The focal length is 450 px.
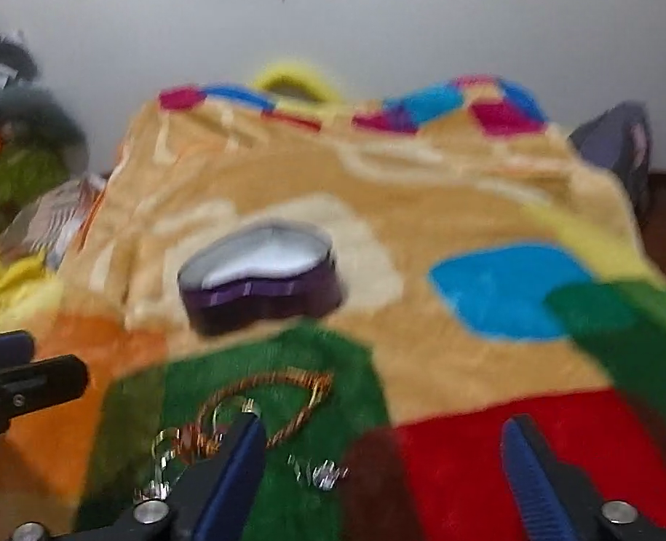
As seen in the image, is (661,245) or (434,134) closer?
(434,134)

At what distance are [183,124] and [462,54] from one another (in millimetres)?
1023

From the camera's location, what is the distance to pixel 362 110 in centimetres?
84.7

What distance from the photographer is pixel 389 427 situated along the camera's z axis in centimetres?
18.9

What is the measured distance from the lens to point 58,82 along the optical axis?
150.6 cm

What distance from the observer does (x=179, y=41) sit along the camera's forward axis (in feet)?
4.604

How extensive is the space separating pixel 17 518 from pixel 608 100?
1775 millimetres

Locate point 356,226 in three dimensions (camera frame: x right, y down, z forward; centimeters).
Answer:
(1.8, -3.5, 36.0)

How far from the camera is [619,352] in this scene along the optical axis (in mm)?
199

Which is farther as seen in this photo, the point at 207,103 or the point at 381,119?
the point at 381,119

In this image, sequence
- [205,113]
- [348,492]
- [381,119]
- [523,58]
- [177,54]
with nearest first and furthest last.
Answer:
[348,492], [205,113], [381,119], [523,58], [177,54]

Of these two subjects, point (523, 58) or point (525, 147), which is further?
point (523, 58)

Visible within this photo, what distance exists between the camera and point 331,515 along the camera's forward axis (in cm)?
15.7

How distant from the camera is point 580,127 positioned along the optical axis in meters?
1.333

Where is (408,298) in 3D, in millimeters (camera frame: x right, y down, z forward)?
(46, 17, 272)

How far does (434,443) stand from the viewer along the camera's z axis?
174 millimetres

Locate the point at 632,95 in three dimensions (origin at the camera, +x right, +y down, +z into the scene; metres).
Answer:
(1.052, -0.666, 1.277)

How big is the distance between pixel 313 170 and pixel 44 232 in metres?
0.956

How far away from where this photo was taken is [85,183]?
1073 millimetres

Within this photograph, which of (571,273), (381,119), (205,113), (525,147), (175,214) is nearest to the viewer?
(571,273)

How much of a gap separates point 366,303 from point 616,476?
0.173 meters

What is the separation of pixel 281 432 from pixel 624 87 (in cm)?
167.4

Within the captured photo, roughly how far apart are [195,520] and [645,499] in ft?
0.531
